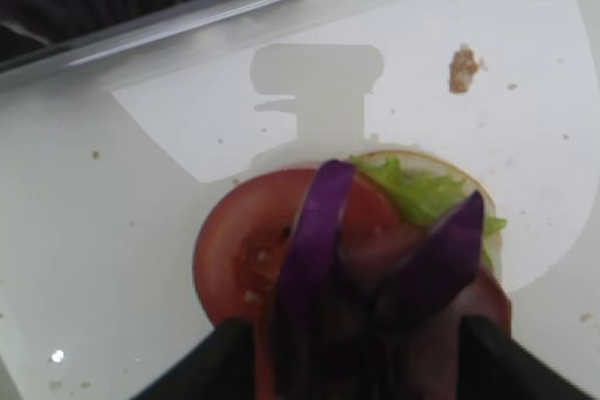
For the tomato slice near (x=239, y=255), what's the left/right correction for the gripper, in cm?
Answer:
3.2 cm left
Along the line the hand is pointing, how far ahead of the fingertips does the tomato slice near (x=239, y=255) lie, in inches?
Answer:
1.4 in
